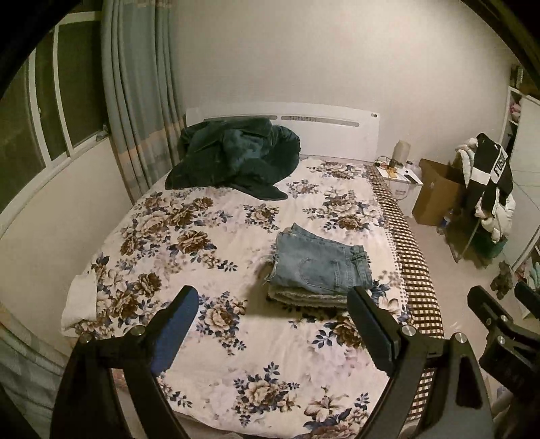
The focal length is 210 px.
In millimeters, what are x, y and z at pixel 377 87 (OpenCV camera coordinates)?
(916, -1189, 1287)

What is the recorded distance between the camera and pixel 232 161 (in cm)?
117.9

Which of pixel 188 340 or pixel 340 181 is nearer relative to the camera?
pixel 188 340

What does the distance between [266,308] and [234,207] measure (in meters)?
0.62

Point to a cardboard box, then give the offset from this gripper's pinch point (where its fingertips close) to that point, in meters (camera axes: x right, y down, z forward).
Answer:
(435,192), offset (1.500, -0.341, 1.280)

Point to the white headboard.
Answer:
[331,125]

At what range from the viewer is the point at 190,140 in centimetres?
166.7

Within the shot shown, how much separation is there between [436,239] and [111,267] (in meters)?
2.50

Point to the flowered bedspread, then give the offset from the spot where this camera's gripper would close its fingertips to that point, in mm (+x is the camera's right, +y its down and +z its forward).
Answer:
(203, 236), offset (-323, 14, 825)

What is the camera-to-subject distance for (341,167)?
155.8cm

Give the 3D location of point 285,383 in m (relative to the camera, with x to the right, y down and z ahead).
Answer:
(0.047, 0.477, 0.497)

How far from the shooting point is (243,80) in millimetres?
1466

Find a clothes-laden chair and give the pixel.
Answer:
(486, 192)

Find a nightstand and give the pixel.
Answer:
[402,179]

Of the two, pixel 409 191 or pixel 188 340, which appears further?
pixel 409 191

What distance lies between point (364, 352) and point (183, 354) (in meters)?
0.60

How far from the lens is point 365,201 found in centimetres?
117.6

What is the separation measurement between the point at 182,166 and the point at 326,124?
1220 millimetres

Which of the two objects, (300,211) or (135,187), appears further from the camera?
(135,187)

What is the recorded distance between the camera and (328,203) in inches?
45.51

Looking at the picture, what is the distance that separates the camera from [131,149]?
1.19 meters

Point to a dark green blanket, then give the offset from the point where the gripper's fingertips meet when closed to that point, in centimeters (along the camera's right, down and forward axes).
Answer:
[233,155], offset (-22.3, -46.1, 105.0)

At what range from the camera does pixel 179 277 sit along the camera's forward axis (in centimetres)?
77.8
